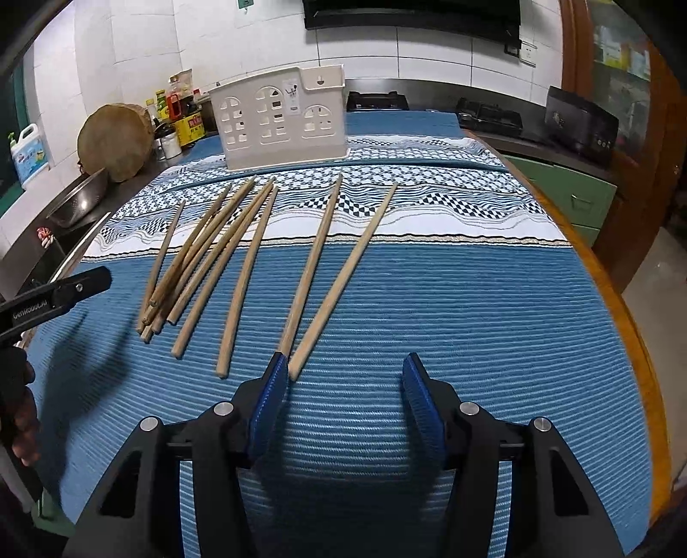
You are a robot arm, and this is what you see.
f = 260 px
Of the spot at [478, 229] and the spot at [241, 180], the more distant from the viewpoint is the spot at [241, 180].
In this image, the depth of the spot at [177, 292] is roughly 18.8 centimeters.
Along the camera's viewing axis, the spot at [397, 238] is 21.4 centimeters out.
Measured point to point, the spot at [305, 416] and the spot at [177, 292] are 14.8 centimeters apart.
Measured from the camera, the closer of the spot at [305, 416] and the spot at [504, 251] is the spot at [305, 416].
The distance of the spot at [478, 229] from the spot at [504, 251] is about 3.3 centimeters.
